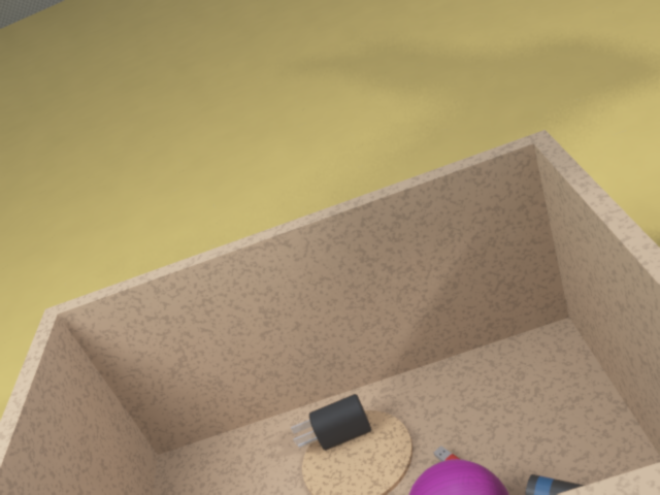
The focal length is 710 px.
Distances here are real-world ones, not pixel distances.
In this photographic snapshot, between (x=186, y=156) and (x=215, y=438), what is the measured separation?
2.224ft

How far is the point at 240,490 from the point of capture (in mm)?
556

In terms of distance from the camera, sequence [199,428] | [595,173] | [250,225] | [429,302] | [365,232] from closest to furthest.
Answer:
[365,232] → [429,302] → [199,428] → [595,173] → [250,225]

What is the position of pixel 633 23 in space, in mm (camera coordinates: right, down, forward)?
(439, -324, 1023)

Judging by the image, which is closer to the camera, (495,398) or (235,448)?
(495,398)

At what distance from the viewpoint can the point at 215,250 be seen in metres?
0.532

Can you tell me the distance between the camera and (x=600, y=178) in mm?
738

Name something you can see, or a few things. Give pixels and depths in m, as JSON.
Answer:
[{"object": "plug", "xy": [334, 424], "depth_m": 0.537}, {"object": "coaster", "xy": [361, 460], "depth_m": 0.535}]

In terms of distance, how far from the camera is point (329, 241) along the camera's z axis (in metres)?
0.526

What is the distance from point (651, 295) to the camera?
368mm

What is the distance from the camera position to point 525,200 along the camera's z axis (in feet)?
1.724

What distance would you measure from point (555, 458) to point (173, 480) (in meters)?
0.307

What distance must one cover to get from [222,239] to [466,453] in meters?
0.489

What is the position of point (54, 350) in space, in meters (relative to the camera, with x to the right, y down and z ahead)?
(-0.199, 0.074, 0.511)

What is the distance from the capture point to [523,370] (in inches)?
21.98

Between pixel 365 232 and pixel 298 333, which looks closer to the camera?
pixel 365 232

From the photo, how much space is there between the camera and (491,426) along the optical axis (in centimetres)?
52.5

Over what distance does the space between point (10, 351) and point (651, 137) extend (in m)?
0.782
